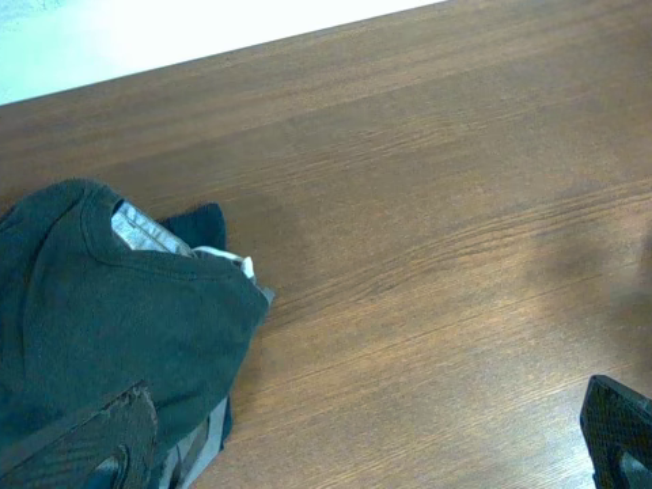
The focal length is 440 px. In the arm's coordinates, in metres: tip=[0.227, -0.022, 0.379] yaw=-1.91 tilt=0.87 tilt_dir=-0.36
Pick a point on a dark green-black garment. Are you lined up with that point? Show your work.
Dark green-black garment: pixel (76, 317)
Going straight down, the gripper lands at: (362, 432)
Offset right in the picture ≈ -0.232 m
Offset up in the picture ≈ 0.080 m
Picture right, in the arm's axes = (cos(yaw), sin(yaw)) = (cos(-1.91), sin(-1.91)) = (-0.333, -0.943)
Picture up, in the arm's axes = (-sin(yaw), cos(yaw)) = (0.943, -0.333)
Move = offset right * picture right + offset up * picture up = -0.232 * (-0.333, -0.943) + 0.080 * (0.943, -0.333) = (0.153, 0.192) m
New position = tip + move = (0.227, -0.022) + (0.153, 0.192) = (0.380, 0.170) m
Distance to move = sqrt(0.153^2 + 0.192^2) = 0.246 m
Lined up (within 0.02 m)? 0.246 >= 0.02, so no
